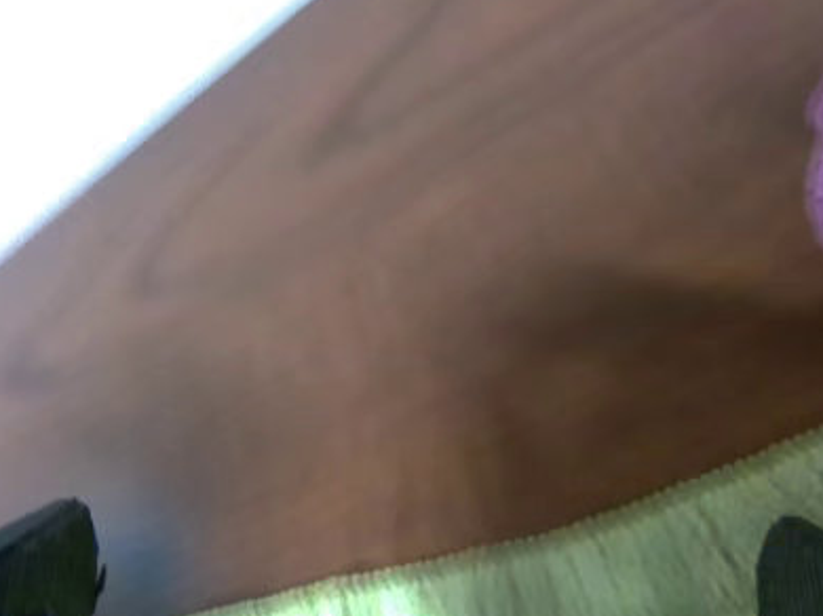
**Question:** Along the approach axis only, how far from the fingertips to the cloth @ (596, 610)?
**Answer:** 0.029 meters.

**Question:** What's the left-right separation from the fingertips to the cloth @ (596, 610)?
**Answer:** Right by 0.035 meters.

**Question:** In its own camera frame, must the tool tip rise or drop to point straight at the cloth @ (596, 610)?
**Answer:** Down.

